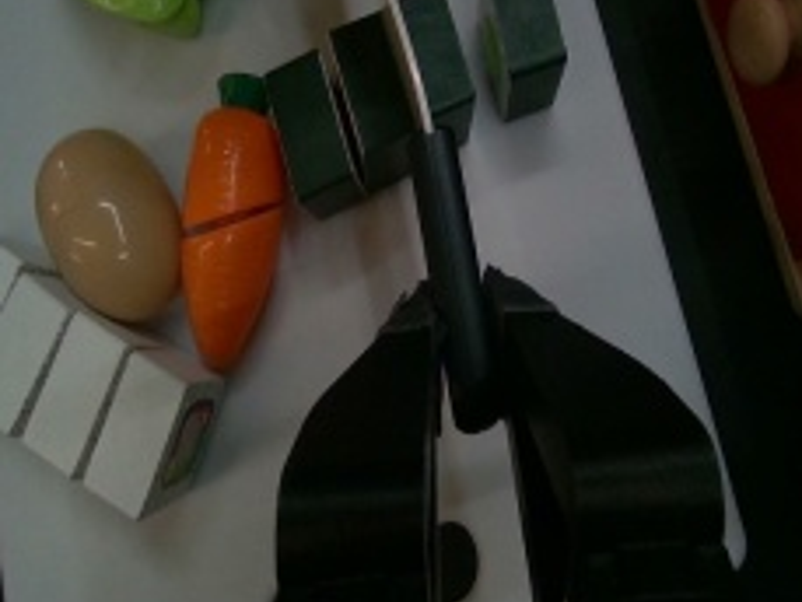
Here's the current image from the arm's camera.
Q1. If the gripper were lined up over the egg located at (110, 222) but meant to reach the carrot, which way should it shift in the image, left or right?
A1. right

Q2. If the carrot and the egg located at (110, 222) traded places in a tray, with the carrot moving to where the egg located at (110, 222) is, which way in the image would the carrot move, right or left?
A2. left

